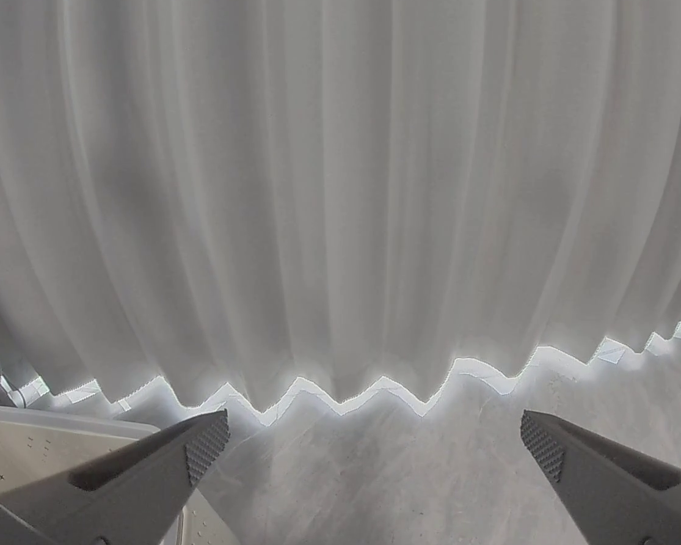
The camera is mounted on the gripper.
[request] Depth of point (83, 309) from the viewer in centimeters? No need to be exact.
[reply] 61 centimeters
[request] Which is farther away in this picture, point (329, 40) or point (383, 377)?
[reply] Point (383, 377)
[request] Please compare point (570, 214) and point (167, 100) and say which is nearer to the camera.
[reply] Point (167, 100)
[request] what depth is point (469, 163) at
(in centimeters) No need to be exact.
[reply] 43 centimeters
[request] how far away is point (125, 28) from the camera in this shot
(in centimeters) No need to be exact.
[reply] 35 centimeters
